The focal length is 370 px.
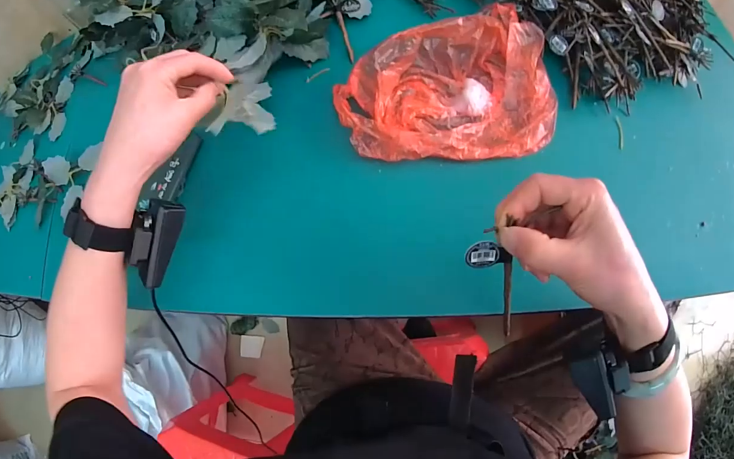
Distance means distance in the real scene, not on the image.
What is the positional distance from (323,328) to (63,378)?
375 millimetres

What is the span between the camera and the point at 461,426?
34.7cm

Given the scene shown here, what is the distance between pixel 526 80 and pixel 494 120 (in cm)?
5.8

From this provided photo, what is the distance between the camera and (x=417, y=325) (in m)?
0.86

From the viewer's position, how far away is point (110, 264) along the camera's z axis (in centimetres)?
23.1

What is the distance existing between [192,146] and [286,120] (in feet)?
0.36

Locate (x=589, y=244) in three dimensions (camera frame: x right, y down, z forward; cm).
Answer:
(13.5, 0.7, 19.3)

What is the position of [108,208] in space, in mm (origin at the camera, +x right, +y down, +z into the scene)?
(-180, -18, 213)

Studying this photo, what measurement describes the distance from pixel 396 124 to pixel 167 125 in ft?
0.69

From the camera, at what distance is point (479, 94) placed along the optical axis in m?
0.35

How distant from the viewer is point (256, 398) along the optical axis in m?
0.99

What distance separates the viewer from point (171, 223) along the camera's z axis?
258 millimetres

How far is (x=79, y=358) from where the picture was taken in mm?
212

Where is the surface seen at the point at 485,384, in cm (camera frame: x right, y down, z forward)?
(19.5, 23.9, 52.8)

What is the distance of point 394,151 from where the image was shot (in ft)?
1.10

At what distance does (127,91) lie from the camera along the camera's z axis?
210 mm

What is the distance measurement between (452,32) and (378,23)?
10.6cm
